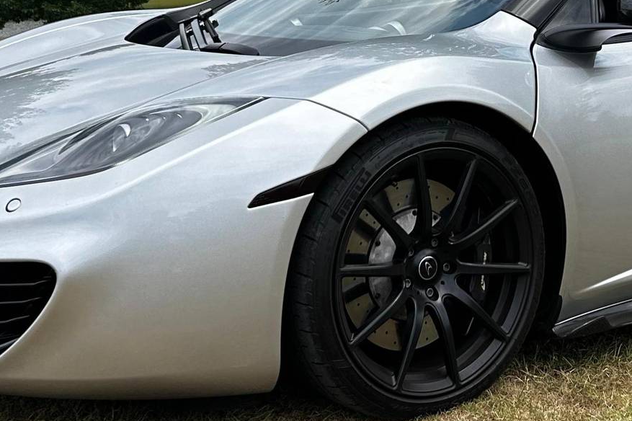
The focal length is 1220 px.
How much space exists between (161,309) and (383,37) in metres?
1.06

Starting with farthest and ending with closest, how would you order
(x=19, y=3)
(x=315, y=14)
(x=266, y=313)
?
(x=19, y=3)
(x=315, y=14)
(x=266, y=313)

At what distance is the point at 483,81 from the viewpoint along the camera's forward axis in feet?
9.74

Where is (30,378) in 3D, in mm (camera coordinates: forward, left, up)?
(2758, 612, -361)

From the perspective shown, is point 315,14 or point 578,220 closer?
point 578,220

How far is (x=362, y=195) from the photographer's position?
2807 millimetres

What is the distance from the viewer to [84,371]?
8.99 feet

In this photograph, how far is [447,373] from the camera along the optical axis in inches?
119

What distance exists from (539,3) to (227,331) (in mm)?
1241

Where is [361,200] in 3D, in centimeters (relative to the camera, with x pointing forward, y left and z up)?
(281, -11, 2)

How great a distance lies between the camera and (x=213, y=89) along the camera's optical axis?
3005 mm

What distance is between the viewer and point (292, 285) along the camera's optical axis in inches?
110

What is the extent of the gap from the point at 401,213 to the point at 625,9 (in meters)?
0.80

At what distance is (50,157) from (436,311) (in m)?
0.97

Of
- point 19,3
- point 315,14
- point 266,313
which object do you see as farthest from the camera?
point 19,3

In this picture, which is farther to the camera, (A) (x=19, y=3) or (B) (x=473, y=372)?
(A) (x=19, y=3)

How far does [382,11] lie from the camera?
11.6ft

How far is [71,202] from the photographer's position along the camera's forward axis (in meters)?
2.68

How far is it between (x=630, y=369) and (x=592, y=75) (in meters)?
0.81

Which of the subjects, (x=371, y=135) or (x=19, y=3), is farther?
(x=19, y=3)

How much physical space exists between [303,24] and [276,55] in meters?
0.33

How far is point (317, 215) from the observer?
2.78 m

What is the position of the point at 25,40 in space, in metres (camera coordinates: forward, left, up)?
(4.54, 1.04, 0.61)
